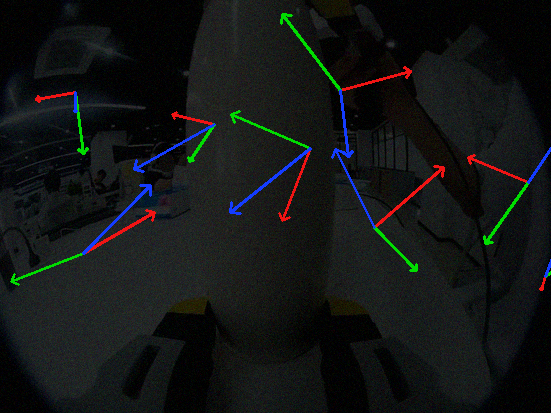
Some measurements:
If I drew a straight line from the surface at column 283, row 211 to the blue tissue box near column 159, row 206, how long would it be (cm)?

40.3

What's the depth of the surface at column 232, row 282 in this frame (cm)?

6.8

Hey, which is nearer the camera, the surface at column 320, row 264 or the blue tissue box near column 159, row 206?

surface at column 320, row 264

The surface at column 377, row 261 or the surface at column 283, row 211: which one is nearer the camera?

surface at column 283, row 211

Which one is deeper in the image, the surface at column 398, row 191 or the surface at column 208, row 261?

surface at column 398, row 191

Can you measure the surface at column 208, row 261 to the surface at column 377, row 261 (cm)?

17.6

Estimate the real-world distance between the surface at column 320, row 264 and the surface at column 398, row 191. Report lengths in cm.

446.9

